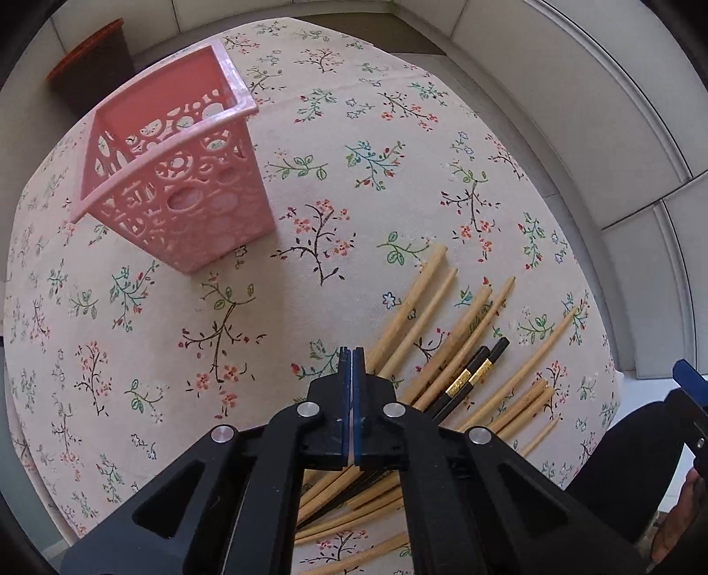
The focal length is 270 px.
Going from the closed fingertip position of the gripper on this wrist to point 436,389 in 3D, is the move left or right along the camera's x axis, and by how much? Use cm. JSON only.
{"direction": "right", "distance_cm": 5.7}

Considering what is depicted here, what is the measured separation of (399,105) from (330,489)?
337 millimetres

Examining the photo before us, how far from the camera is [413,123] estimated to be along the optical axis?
227mm

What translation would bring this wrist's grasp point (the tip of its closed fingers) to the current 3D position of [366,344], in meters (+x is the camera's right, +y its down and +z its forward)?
(0.008, 0.002, 0.051)

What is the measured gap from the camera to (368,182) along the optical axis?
0.674 ft

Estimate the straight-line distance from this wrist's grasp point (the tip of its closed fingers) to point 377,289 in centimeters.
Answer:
7.0

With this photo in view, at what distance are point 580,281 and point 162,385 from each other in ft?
1.300

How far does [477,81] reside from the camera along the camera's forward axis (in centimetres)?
65.6

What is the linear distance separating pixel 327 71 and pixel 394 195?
18.0 centimetres

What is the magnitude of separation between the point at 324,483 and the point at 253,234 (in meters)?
0.176

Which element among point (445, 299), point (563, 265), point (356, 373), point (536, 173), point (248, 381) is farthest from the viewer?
point (536, 173)

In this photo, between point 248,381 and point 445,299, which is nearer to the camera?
point 248,381

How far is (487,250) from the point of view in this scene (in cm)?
20.7

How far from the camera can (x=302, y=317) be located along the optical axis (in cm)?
17.9

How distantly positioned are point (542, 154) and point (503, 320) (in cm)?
74.4

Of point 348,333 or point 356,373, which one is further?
point 348,333

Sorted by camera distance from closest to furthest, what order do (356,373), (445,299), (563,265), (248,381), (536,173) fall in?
(356,373)
(248,381)
(445,299)
(563,265)
(536,173)

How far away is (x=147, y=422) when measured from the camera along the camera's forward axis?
14.6 centimetres

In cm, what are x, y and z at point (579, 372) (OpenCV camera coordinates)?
(23.0, 8.5, 19.9)

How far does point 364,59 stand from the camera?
0.245 meters

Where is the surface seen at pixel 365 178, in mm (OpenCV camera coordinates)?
(9, -89, 206)

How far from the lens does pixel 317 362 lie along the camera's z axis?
175mm

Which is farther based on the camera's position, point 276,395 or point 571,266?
point 571,266

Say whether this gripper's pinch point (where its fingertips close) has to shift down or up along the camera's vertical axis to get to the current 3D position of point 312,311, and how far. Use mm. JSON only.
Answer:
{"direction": "up", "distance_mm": 20}

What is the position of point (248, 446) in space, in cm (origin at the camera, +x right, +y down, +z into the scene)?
(-3.1, 4.6, 6.5)

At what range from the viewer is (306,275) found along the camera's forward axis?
185mm

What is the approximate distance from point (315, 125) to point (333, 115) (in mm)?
22
